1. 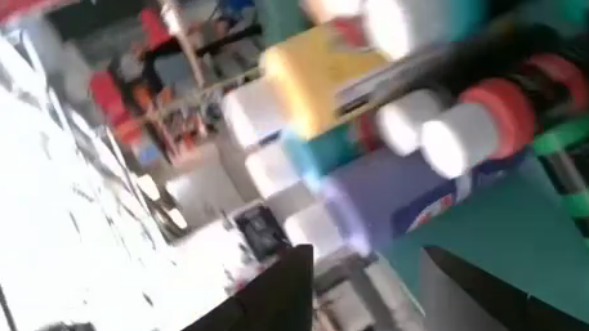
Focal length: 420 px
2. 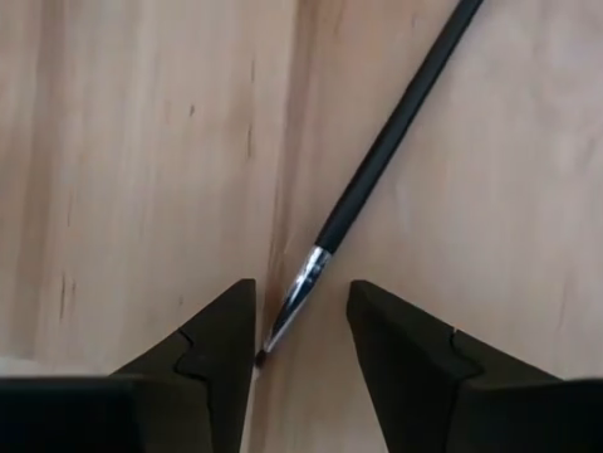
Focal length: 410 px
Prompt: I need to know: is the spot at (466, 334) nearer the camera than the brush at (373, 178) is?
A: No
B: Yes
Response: B: Yes

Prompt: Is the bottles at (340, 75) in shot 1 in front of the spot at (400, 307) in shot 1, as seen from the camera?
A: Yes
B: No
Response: A: Yes

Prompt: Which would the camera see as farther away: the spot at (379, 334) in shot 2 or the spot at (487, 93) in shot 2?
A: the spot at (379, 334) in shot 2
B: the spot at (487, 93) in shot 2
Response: B: the spot at (487, 93) in shot 2

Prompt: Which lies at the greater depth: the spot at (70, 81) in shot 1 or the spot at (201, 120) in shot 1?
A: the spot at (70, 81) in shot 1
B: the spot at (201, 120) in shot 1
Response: A: the spot at (70, 81) in shot 1

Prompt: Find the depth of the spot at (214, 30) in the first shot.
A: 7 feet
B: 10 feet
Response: B: 10 feet

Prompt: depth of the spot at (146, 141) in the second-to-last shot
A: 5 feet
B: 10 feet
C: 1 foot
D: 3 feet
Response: B: 10 feet

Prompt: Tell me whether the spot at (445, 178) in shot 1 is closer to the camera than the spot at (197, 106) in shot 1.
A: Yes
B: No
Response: A: Yes

